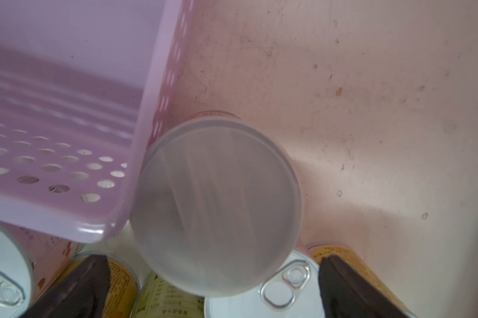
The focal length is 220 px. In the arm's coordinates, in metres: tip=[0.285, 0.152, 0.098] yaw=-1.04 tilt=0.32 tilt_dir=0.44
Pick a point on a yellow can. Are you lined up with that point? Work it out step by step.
Yellow can: at (123, 284)
Going straight down, the gripper lands at: (217, 191)
Error right in the picture ≈ -0.075 m
Error up in the picture ≈ -0.067 m
Picture right, in the arm's axes = (cos(yaw), sin(yaw)) = (cos(-1.04), sin(-1.04)) = (0.506, -0.862)
Picture up, in the arm's axes = (-sin(yaw), cos(yaw)) = (0.862, 0.506)
Move = error right * picture right + error up * picture up = -0.075 * (0.506, -0.862) + (-0.067) * (0.862, 0.506) = (-0.096, 0.031) m
New position = tip + move = (0.285, 0.152) + (-0.096, 0.031) = (0.189, 0.183) m
Length of the move = sqrt((-0.096)^2 + 0.031^2) = 0.101 m
Lined up (within 0.02 m)? 0.101 >= 0.02, so no
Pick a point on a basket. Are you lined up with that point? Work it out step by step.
Basket: at (48, 34)
Going straight down, the gripper lands at: (217, 191)
Error right in the picture ≈ -0.124 m
Error up in the picture ≈ 0.113 m
Picture right, in the arm's axes = (cos(yaw), sin(yaw)) = (cos(-1.04), sin(-1.04)) = (0.506, -0.862)
Picture up, in the arm's axes = (-sin(yaw), cos(yaw)) = (0.862, 0.506)
Move = error right * picture right + error up * picture up = -0.124 * (0.506, -0.862) + 0.113 * (0.862, 0.506) = (0.035, 0.164) m
New position = tip + move = (0.285, 0.152) + (0.035, 0.164) = (0.320, 0.316) m
Length of the move = sqrt(0.035^2 + 0.164^2) = 0.168 m
Lined up (within 0.02 m)? 0.168 >= 0.02, so no
